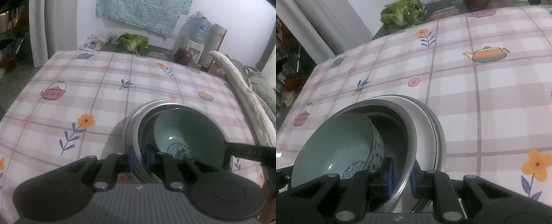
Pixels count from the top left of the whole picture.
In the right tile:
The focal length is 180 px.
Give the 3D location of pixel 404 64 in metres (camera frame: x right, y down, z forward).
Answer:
(-0.019, -0.095, 0.356)

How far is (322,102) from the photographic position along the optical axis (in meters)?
0.407

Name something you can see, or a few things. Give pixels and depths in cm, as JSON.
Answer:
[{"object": "green bowl", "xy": [333, 147], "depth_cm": 19.1}, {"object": "steel bowl", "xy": [396, 121], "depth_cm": 16.7}, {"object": "white dish", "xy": [426, 136], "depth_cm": 15.1}]

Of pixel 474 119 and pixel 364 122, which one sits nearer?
pixel 364 122

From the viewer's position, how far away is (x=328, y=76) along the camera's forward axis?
49.5cm

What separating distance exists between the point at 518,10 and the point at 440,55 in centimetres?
24.7

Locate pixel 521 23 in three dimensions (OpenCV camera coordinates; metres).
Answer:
(0.226, -0.184, 0.297)

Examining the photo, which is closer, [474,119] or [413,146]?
[413,146]

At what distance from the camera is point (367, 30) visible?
5.399 ft

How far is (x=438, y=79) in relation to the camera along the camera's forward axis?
0.287 m

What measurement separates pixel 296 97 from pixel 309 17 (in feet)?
3.448

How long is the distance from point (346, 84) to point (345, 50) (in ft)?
4.615

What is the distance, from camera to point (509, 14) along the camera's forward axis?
334mm

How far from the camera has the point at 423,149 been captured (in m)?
0.144

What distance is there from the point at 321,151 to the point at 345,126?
0.042 m

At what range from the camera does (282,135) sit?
410mm

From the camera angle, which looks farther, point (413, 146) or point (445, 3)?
point (445, 3)

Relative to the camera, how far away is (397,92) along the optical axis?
12.09 inches
